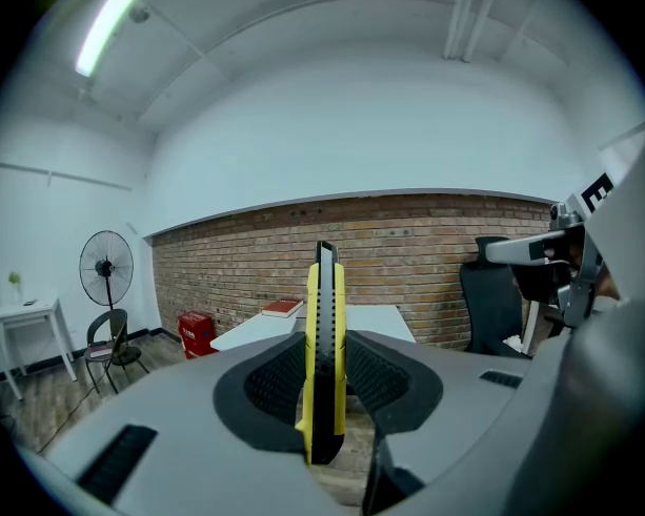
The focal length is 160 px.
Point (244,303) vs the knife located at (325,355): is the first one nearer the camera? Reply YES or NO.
NO
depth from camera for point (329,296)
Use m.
I'd say 0.119 meters.
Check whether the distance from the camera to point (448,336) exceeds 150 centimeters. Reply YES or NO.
NO
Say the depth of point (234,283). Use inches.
The depth is 46.4 inches.
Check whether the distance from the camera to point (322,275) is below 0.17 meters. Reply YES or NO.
YES
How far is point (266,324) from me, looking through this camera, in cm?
74.0 centimeters, roughly.
